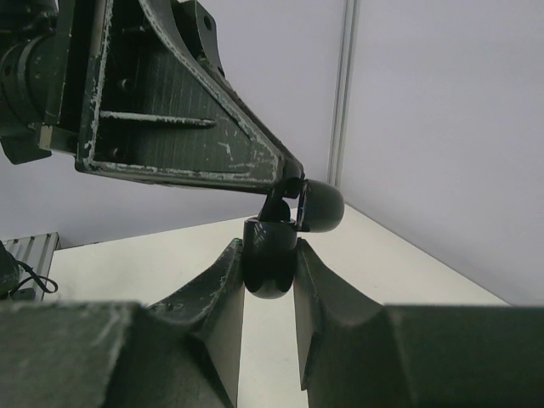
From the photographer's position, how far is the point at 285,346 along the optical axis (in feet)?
1.492

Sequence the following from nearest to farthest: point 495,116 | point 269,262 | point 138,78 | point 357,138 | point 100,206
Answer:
point 269,262, point 138,78, point 495,116, point 100,206, point 357,138

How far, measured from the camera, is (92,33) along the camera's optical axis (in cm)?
14.0

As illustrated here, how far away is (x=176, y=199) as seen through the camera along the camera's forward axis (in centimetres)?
81.4

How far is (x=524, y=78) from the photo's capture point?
0.503 metres

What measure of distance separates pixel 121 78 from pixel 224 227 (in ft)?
2.092

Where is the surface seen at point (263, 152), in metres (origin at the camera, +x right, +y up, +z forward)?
(-0.003, 0.020, 0.122)

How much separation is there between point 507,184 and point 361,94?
1.358ft

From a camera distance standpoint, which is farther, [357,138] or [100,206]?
[357,138]

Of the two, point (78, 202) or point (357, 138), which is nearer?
point (78, 202)

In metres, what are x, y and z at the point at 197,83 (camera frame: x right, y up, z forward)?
(-0.031, 0.050, 0.133)

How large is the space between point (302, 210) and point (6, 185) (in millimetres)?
764

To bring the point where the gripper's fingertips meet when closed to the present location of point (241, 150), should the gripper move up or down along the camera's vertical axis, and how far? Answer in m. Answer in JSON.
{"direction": "up", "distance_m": 0.039}

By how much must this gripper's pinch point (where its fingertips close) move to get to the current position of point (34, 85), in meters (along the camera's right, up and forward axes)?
(-0.118, 0.078, 0.014)

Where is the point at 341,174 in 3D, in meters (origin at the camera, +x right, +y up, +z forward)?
(0.196, 0.091, 0.957)

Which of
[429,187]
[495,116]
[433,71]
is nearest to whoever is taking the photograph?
[495,116]

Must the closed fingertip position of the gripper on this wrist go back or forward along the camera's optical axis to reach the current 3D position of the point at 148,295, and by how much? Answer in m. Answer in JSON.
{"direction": "forward", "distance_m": 0.393}

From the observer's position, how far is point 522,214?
53.2cm

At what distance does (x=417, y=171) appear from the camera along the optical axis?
0.708 meters

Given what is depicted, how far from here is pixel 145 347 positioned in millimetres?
39

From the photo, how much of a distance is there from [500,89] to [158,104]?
59.7cm

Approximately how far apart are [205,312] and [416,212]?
73.6cm

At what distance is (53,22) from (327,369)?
0.751ft

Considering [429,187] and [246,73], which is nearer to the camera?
[429,187]

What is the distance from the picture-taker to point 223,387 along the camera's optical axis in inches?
2.93

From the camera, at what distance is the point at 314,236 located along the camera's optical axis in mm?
742

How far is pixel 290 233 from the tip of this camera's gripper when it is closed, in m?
0.029
